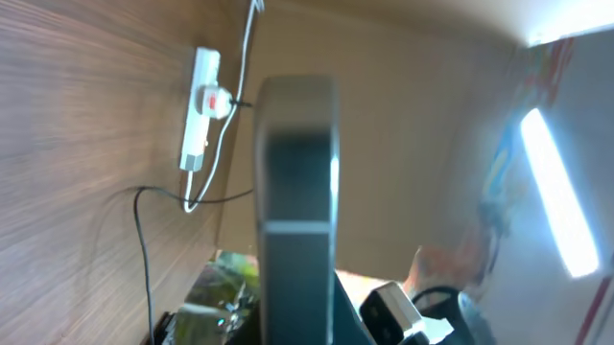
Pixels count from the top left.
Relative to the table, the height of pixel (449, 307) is 0.359 m.
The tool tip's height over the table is 0.199 m.
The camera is 0.189 m above the table.
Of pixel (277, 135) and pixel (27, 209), pixel (277, 135) is higher.
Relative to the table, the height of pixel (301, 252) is 0.193 m.
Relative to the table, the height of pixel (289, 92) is 0.185 m.
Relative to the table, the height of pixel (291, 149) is 0.188 m.
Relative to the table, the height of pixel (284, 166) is 0.187 m.
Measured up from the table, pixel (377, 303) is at 0.279 m.
